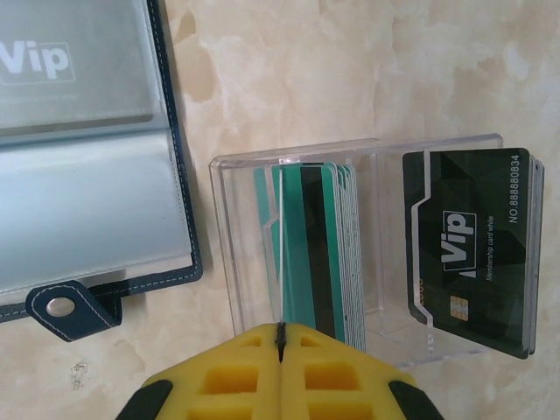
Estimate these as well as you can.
The straight-line distance between the spot at (x=40, y=85) and the dark Vip card at (x=468, y=244) is 19 centimetres.
The spot at (x=501, y=333) sits 15 centimetres from the camera.
In this image, the depth of the dark Vip card at (x=468, y=244) is roughly 15 centimetres.
Relative to the spot at (x=479, y=289), the spot at (x=398, y=351) is further back by 8 centimetres.
The photo places the spot at (x=315, y=241) at a depth of 14 centimetres.
Measured from the camera, the spot at (x=152, y=52) is 15 centimetres away.
